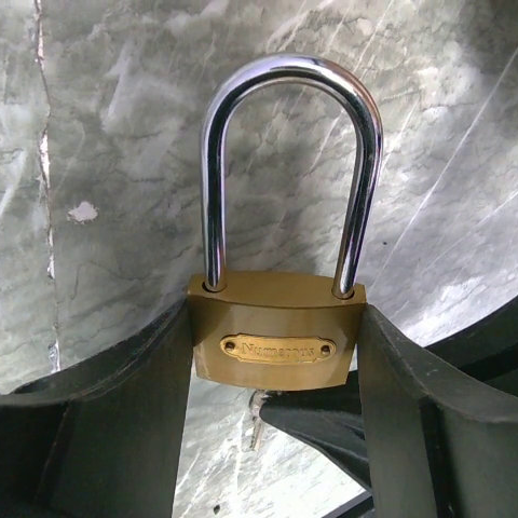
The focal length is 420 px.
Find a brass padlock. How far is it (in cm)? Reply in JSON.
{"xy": [270, 329], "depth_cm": 13.5}
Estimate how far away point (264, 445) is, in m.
0.225
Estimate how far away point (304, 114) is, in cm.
14.2
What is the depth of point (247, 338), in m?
0.136
